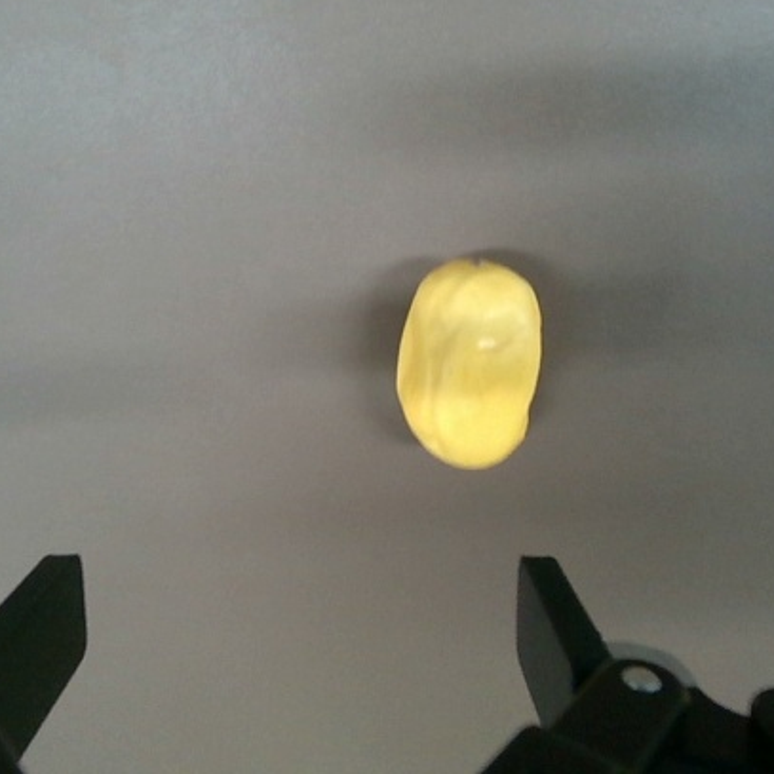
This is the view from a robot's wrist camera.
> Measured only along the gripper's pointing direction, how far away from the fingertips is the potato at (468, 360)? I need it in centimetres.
12.8 centimetres
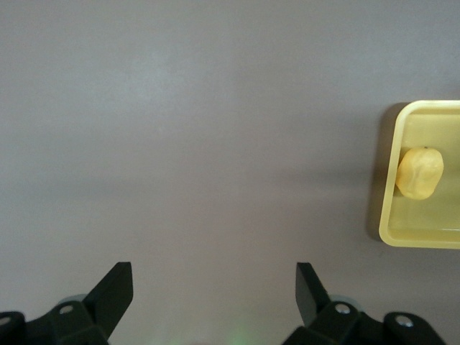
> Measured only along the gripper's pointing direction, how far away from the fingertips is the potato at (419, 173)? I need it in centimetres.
28.5 centimetres
